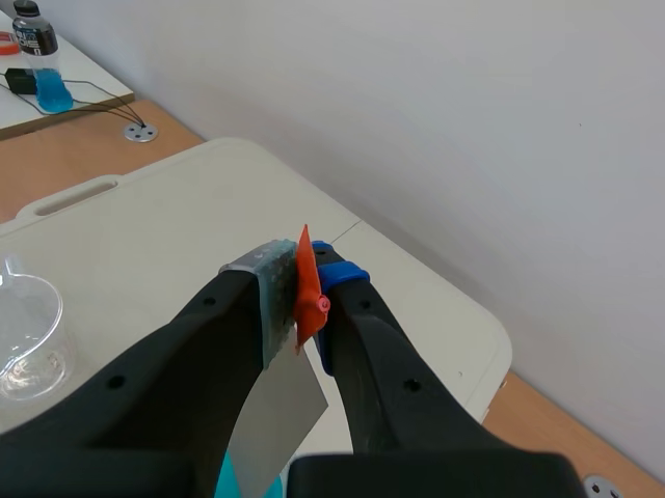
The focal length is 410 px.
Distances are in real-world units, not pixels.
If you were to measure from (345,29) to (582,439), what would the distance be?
0.783 meters

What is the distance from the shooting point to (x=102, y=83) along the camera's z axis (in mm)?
1027

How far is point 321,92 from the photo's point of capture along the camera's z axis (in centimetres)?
69.8

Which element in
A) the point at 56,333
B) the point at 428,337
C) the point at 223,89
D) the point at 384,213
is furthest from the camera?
the point at 223,89

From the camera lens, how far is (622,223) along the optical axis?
1.674 feet

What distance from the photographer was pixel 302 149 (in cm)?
79.5

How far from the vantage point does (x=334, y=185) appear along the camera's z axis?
79.2cm

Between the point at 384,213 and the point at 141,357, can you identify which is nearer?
the point at 141,357

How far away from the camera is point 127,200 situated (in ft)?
1.738

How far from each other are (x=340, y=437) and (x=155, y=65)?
940 millimetres

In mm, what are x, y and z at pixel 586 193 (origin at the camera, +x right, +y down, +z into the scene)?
(319, -69, 520)

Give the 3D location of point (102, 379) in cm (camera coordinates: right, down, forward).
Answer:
(-3.8, 2.1, 6.4)

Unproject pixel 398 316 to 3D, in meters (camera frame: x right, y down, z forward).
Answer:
(0.073, 0.087, 0.504)

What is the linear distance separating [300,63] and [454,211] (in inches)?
14.22

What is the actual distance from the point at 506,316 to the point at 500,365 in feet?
0.765

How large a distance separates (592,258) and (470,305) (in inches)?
7.39

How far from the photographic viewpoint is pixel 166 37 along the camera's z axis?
877mm

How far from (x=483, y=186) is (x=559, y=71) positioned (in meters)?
0.180

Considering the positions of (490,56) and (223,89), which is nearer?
(490,56)

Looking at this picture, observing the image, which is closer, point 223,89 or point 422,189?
point 422,189

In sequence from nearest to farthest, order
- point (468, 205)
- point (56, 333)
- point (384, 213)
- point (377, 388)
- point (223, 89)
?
point (377, 388) < point (56, 333) < point (468, 205) < point (384, 213) < point (223, 89)

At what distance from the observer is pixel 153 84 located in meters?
0.999

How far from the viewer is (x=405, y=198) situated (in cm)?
70.1
